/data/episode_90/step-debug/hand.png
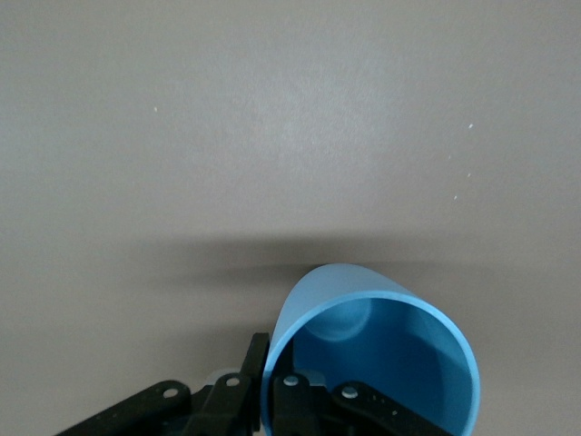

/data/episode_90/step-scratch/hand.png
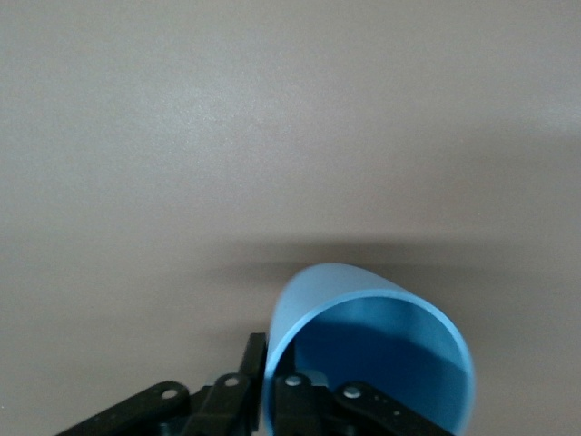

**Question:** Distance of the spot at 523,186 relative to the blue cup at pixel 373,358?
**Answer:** 15.0 cm

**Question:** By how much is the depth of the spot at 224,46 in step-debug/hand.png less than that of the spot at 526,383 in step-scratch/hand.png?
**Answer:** 4.9 cm

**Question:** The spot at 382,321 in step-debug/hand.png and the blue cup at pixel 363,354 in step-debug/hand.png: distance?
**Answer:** 2.1 cm

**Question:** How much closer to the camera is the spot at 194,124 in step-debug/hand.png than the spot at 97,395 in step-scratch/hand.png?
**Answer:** 3.9 cm

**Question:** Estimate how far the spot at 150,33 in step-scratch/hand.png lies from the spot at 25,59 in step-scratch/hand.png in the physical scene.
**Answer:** 7.8 cm

